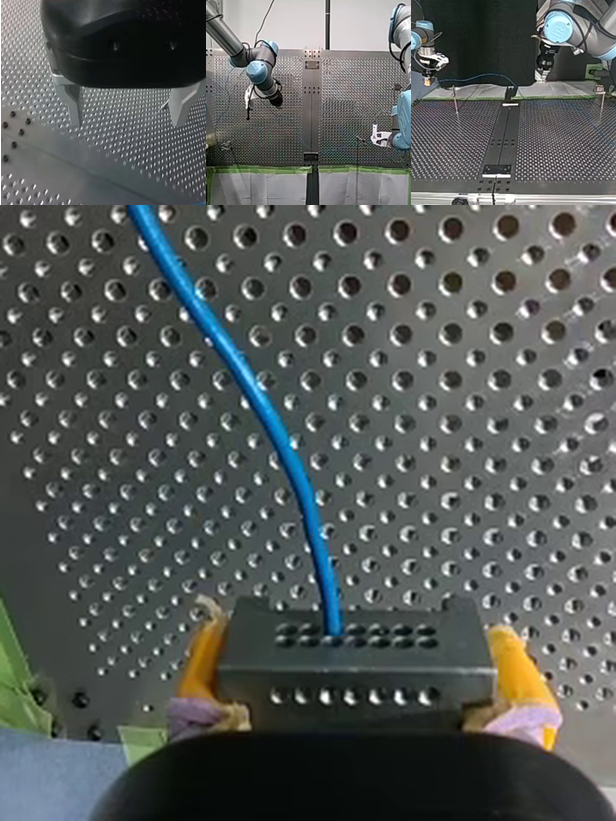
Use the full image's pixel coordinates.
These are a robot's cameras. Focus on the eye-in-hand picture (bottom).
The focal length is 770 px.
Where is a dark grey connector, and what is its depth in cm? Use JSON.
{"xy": [353, 676], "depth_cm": 11.3}
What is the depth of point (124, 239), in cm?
31.3
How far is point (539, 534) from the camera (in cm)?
36.6
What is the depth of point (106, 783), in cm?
59.7
